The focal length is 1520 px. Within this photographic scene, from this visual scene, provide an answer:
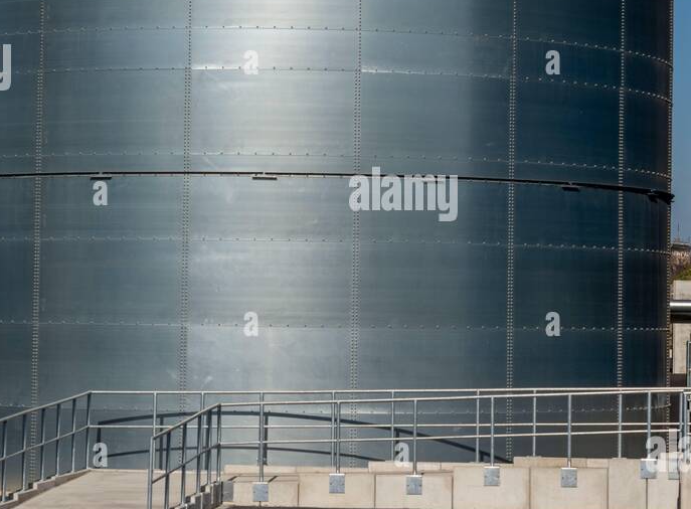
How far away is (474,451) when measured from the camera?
22921 mm

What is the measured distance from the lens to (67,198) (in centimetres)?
2350

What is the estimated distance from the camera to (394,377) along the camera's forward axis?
2279cm

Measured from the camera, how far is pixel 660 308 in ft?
85.0

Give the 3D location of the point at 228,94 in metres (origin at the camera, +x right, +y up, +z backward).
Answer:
(-1.74, 2.40, -22.75)

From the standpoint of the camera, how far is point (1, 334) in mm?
24095

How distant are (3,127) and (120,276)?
3.19m

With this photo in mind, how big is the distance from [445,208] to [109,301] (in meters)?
5.30

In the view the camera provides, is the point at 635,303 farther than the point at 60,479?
Yes

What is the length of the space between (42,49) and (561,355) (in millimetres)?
9399

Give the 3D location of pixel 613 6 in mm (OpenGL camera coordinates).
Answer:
(4336, 4020, -24413)

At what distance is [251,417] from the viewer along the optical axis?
22.5 meters

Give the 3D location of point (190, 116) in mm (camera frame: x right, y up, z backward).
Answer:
(-2322, 2077, -22854)

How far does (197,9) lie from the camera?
900 inches

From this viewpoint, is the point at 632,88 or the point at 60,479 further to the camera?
the point at 632,88

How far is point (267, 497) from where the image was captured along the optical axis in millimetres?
19265

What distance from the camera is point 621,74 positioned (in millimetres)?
24495

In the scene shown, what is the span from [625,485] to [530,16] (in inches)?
318

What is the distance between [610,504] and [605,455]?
5.32 meters

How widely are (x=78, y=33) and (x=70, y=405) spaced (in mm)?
5703
